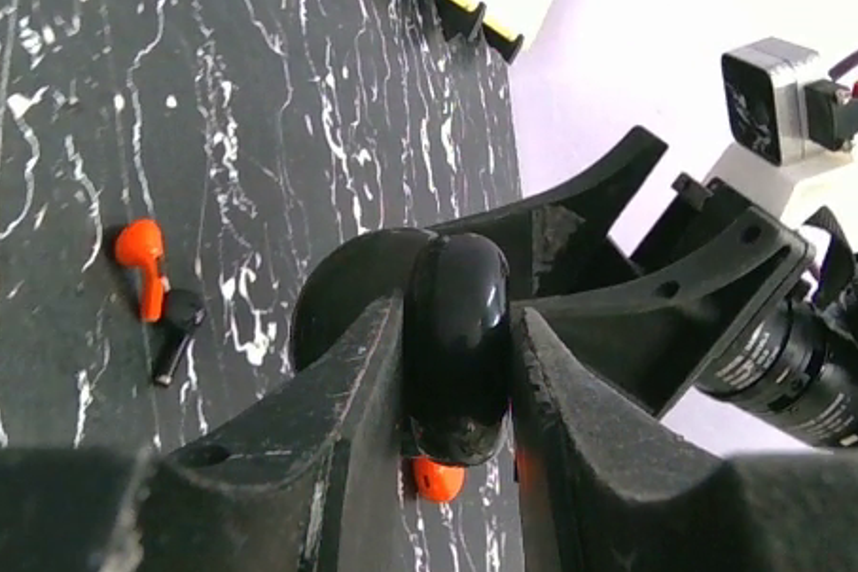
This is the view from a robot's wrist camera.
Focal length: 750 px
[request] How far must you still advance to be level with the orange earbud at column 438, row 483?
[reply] 8.3 cm
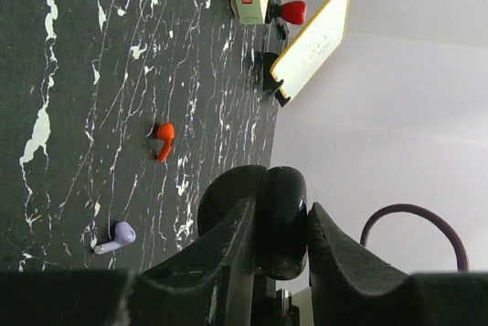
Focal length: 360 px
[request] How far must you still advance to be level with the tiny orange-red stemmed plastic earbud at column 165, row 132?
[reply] 12.2 cm
